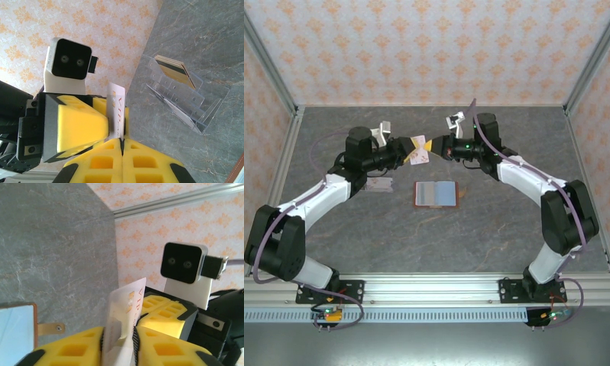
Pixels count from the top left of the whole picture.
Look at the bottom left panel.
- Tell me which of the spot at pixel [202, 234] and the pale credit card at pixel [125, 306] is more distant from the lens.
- The spot at pixel [202, 234].
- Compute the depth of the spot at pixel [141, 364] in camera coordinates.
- 6.7 centimetres.
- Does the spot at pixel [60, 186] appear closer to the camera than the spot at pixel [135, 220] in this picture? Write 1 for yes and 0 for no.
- 1
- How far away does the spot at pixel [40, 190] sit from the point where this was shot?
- 33.4 centimetres.
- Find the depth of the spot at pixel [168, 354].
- 7.2 centimetres.
